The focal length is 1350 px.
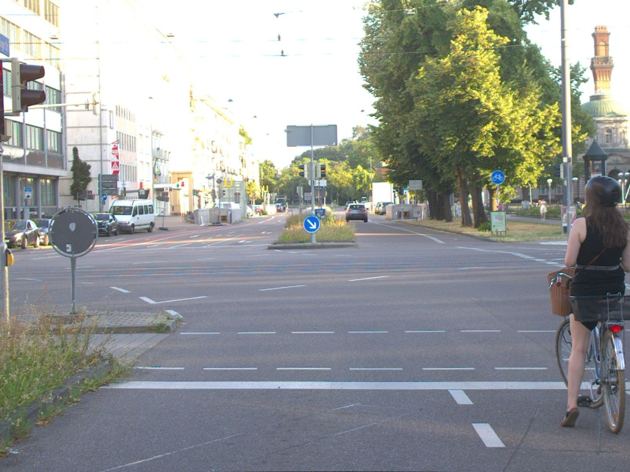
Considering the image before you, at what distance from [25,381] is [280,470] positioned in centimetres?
294

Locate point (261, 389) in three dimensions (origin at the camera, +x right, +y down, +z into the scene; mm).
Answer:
(-453, 1295, 11480)

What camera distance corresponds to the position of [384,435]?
9203 millimetres

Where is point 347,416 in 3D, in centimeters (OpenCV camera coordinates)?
(24, 133, 996)

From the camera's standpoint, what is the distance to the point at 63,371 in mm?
10209

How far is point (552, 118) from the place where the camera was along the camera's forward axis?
66.7m

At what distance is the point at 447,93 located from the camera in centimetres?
6617

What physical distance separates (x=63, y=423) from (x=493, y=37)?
57953 mm

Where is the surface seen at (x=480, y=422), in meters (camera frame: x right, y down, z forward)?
(1.20, 1.35, 9.81)

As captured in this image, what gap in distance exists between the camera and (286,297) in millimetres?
22694

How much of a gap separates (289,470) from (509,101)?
5811cm

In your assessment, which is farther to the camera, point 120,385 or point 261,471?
point 120,385

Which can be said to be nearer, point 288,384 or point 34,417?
point 34,417

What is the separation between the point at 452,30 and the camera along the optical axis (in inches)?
2928

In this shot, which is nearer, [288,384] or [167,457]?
[167,457]

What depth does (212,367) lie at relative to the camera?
13.2m

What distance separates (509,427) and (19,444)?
3.43m

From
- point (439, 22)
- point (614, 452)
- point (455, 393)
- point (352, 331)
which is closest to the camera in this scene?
point (614, 452)

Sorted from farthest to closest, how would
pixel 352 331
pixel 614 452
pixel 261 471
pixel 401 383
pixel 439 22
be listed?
pixel 439 22 > pixel 352 331 > pixel 401 383 > pixel 614 452 > pixel 261 471

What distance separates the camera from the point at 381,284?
25442mm

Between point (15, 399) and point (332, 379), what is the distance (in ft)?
12.1

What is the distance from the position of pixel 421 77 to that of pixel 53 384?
62.9 meters

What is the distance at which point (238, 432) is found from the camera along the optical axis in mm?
9224
